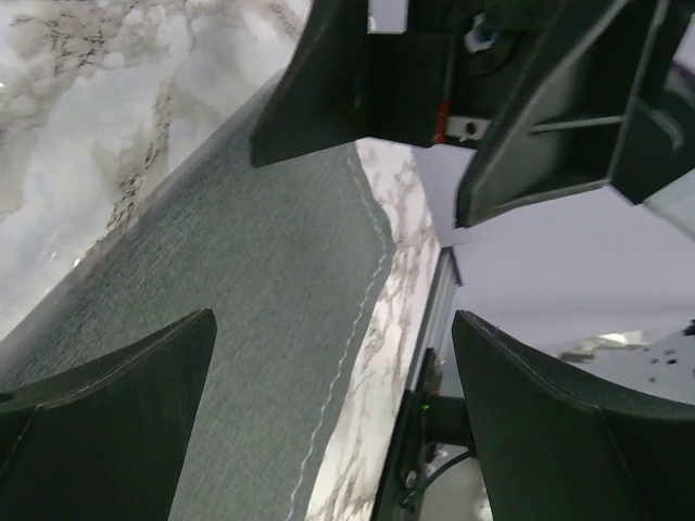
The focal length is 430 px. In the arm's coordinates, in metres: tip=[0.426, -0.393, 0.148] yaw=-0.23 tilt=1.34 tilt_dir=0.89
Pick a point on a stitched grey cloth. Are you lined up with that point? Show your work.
Stitched grey cloth: pixel (278, 246)
Going straight down, the gripper lands at: (123, 327)
Gap right in the picture ≈ 0.119 m
Gap up in the picture ≈ 0.066 m
Picture right, in the arm's axes = (cos(yaw), sin(yaw)) = (cos(-0.23), sin(-0.23)) = (0.974, -0.228)
Picture up, in the arm's axes = (-sin(yaw), cos(yaw)) = (0.228, 0.974)
Move = gap right × picture right + gap up × picture up = 0.119 × (0.974, -0.228) + 0.066 × (0.228, 0.974) = (0.131, 0.037) m
New position = tip + move = (0.426, -0.393) + (0.131, 0.037) = (0.557, -0.356) m
Length of the move = √(0.131² + 0.037²) = 0.136 m
Lined up (within 0.02 m)? 0.136 ≥ 0.02, so no
